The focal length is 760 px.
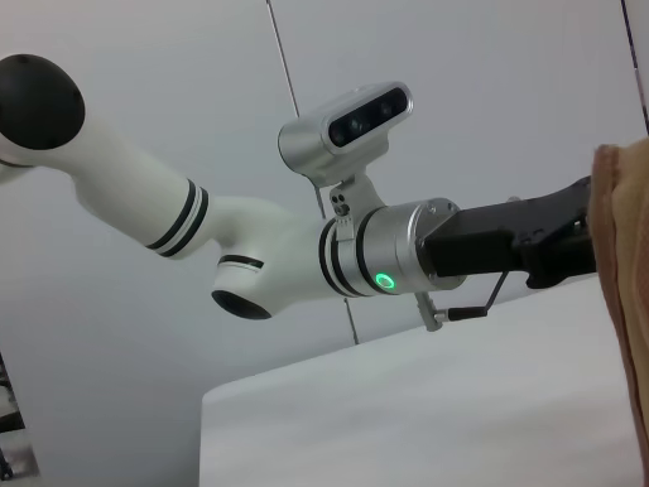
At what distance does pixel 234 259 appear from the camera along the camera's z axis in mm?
592

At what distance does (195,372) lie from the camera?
87.9 cm

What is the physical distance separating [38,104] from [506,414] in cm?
41.4

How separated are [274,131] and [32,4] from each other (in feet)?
0.942

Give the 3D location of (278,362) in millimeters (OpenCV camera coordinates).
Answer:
(-54, 139, 891)

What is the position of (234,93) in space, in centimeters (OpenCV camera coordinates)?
(-10.0, -16.6, 84.2)

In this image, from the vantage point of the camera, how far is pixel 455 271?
1.603 ft

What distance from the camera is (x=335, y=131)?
49.8 cm

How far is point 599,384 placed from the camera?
623 mm

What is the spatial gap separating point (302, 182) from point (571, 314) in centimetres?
32.1

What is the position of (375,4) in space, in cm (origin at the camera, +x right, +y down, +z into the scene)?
(5.7, -26.6, 85.2)

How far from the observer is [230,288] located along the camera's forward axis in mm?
588

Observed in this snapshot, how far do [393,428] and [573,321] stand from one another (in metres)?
0.253

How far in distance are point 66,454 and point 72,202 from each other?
0.289 meters

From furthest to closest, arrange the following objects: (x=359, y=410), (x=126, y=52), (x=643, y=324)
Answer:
1. (x=126, y=52)
2. (x=359, y=410)
3. (x=643, y=324)

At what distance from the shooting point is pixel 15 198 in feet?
2.725

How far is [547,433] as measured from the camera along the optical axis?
1.854 feet

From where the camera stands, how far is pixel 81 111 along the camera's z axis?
488 millimetres

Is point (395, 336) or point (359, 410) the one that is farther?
point (395, 336)

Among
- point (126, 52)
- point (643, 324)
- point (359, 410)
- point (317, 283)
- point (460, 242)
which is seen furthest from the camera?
point (126, 52)

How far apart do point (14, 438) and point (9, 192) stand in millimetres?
2606

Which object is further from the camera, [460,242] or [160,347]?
[160,347]

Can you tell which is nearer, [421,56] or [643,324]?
[643,324]
